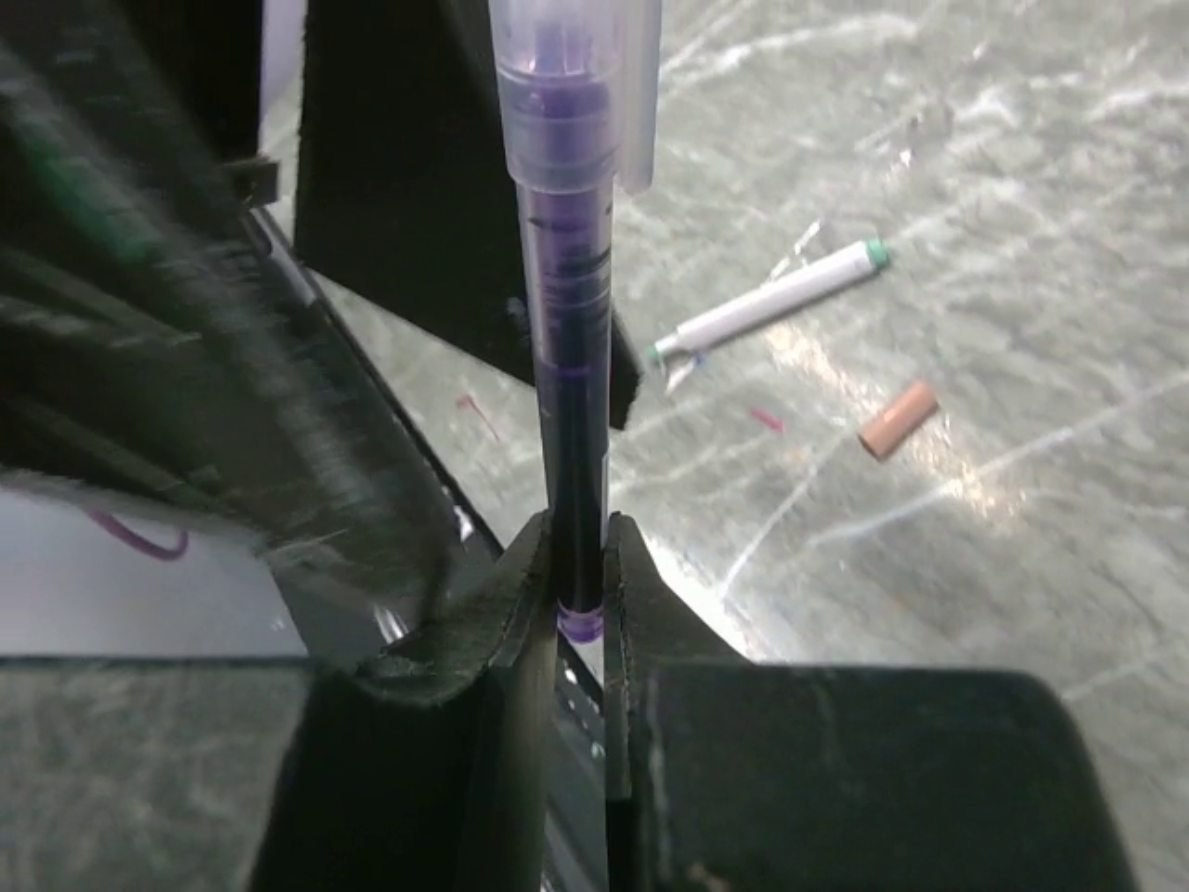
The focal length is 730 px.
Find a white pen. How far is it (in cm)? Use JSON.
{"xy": [851, 264], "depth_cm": 30.3}
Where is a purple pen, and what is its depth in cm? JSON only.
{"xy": [576, 60], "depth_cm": 6.5}
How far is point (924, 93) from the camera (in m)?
0.321
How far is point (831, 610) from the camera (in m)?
0.273
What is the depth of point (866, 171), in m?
0.323
